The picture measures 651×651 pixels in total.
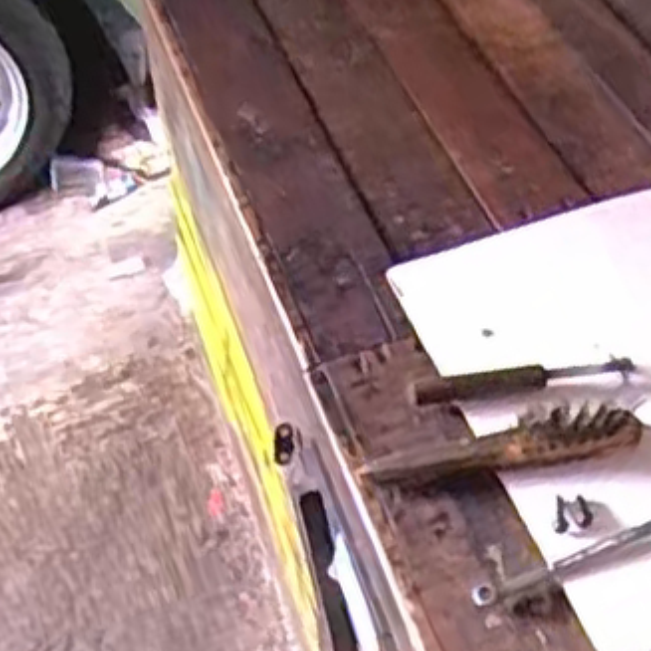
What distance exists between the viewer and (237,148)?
3.791 feet

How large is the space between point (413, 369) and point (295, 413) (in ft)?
0.598

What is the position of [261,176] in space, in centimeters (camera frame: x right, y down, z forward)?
(-6.0, -14.1, 111.2)

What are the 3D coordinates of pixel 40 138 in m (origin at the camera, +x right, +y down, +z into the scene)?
(-0.484, -0.319, 2.015)

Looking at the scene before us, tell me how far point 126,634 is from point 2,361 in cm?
59.1

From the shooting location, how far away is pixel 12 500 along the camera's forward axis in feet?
5.382

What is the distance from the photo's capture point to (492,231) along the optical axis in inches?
40.28

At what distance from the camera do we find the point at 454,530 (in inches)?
33.10

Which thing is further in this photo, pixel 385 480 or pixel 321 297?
pixel 321 297

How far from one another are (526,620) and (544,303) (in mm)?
268

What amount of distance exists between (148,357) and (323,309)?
2.783 feet

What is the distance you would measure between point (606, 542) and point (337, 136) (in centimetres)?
49.6

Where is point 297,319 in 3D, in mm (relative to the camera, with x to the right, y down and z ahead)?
(-23, -5, 975)

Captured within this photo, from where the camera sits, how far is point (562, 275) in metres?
0.977

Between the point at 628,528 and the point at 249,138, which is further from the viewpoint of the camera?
the point at 249,138

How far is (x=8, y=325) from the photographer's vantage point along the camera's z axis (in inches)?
76.99

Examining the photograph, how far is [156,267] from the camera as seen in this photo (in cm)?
197.8

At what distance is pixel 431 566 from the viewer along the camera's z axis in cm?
83.0

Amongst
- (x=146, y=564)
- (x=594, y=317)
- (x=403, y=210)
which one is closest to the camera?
(x=594, y=317)

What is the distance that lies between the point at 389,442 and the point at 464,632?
15.7 cm

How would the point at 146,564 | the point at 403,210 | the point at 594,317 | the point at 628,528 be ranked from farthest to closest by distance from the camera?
the point at 146,564
the point at 403,210
the point at 594,317
the point at 628,528

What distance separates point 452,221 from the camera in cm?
103.6

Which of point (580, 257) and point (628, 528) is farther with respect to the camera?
point (580, 257)
